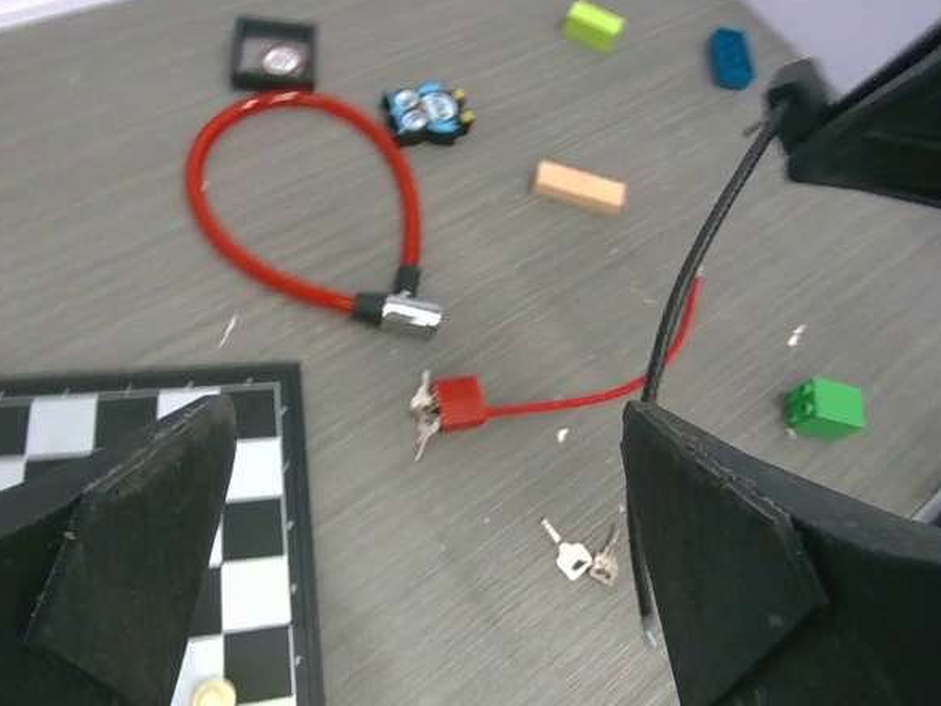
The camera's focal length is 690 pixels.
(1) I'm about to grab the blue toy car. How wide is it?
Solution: approximately 75 millimetres
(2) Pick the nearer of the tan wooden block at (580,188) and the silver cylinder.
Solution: the silver cylinder
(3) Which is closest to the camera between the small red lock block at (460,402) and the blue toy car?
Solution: the small red lock block
